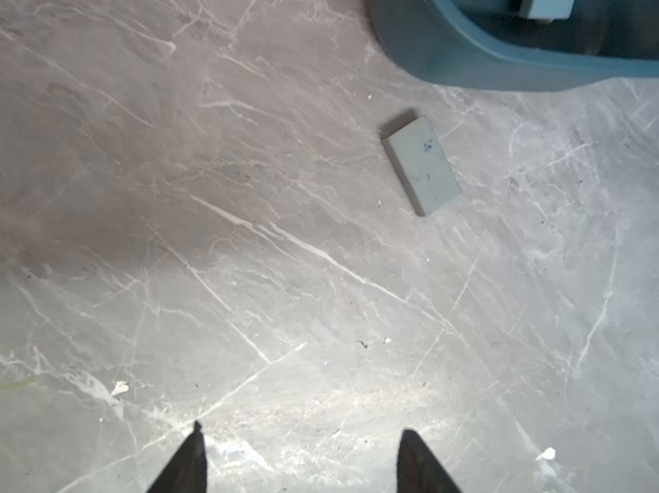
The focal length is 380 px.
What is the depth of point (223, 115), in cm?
18.7
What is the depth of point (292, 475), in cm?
20.1
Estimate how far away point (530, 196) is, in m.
0.224
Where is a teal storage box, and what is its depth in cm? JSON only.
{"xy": [654, 16], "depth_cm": 19.5}
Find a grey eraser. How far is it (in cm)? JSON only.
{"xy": [414, 149], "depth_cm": 19.7}
